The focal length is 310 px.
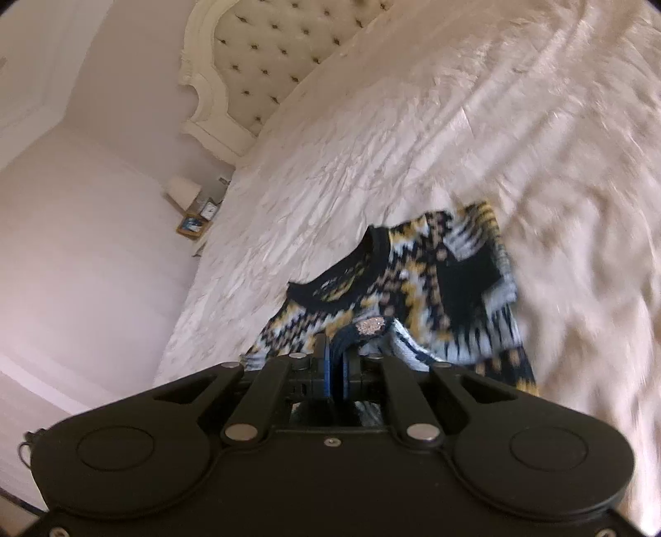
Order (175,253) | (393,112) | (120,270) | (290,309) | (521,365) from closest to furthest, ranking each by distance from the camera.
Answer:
(521,365)
(290,309)
(393,112)
(120,270)
(175,253)

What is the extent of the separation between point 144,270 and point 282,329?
1.563m

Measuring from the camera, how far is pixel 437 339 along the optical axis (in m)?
0.275

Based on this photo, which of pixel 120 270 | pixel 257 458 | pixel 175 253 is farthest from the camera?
pixel 175 253

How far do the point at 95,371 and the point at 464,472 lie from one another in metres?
1.698

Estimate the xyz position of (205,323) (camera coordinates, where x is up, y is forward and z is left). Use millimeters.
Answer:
(-143, 808, 364)

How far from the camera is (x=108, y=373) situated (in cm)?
118.9

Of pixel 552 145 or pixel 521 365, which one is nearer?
pixel 521 365

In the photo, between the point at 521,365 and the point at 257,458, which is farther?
the point at 521,365

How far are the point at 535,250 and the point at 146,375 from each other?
1.718 metres

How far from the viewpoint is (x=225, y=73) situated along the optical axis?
139.1cm

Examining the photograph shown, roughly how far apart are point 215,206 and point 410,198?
1732 mm

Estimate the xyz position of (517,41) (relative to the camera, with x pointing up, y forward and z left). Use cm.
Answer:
(47.4, 41.1, -37.3)

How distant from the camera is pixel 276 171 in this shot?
3.520 ft

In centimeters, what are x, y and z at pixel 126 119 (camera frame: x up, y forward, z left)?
(103.7, 154.2, 141.0)

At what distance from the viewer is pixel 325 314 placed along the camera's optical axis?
1.459 feet

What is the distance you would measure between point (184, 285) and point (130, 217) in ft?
1.967

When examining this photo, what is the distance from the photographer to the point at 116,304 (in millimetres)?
1398

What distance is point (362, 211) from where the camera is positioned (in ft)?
1.672

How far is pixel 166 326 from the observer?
5.215ft

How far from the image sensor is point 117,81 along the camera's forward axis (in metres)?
1.321

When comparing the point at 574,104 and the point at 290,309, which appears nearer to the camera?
the point at 574,104

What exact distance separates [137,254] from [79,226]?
1.448 ft
